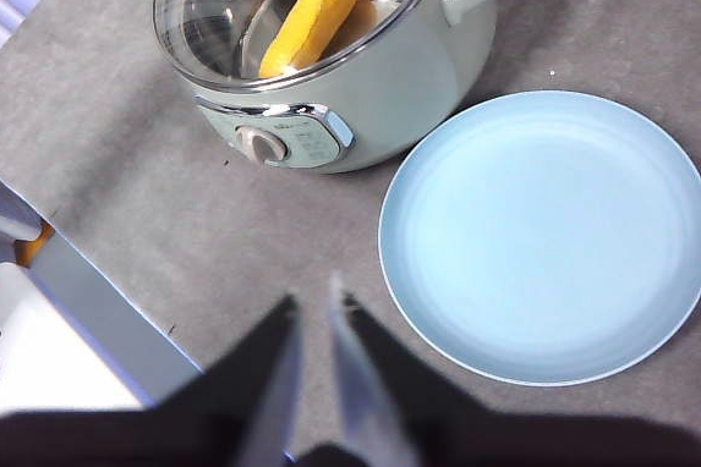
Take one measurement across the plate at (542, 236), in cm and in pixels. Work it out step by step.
Physical size ≈ 19.9 cm
Edge pixels: (539, 91), (539, 385)
Apparent size = 385 - 91 = 294 px
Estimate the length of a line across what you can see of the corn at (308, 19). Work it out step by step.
Physical size ≈ 4.0 cm
Edge pixels: (291, 9), (335, 34)
Apparent size = √((335 - 291)² + (34 - 9)²) = 51 px
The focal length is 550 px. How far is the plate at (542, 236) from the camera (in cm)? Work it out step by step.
Depth = focal length · physical size / apparent size = 550 · 19.9 / 294 = 37.2 cm
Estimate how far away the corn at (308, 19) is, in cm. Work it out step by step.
Depth = focal length · physical size / apparent size = 550 · 4.0 / 51 = 43.1 cm
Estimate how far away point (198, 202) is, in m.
0.511
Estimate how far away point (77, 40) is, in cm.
70.8
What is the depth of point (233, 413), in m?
0.070
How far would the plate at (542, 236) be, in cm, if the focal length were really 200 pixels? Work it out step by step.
Depth = focal length · physical size / apparent size = 200 · 19.9 / 294 = 13.5 cm
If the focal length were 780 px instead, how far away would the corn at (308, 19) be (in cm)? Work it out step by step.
Depth = focal length · physical size / apparent size = 780 · 4.0 / 51 = 61.2 cm
